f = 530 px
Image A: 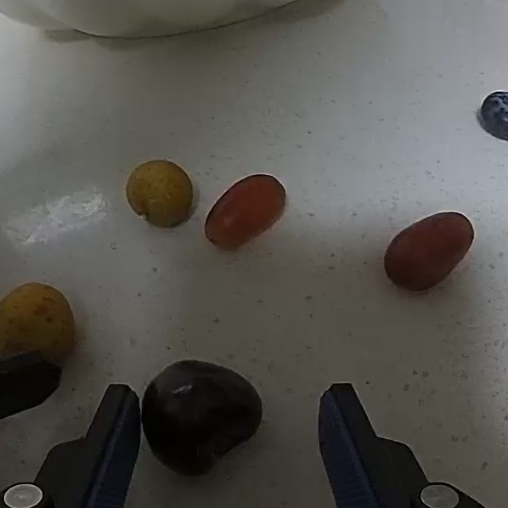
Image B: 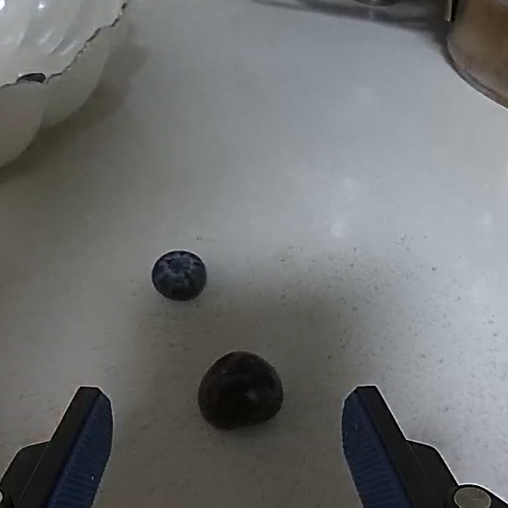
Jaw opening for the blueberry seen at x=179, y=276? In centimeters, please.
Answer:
2.3 cm
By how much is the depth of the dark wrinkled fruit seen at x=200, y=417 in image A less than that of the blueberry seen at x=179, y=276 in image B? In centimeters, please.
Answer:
9.7 cm
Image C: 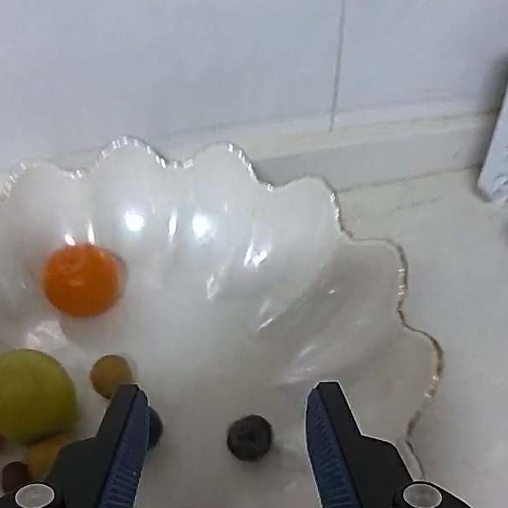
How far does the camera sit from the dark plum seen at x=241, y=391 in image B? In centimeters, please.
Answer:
16.9 cm
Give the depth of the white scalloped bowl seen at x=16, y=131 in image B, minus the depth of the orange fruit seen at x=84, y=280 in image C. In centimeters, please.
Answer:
-4.8 cm
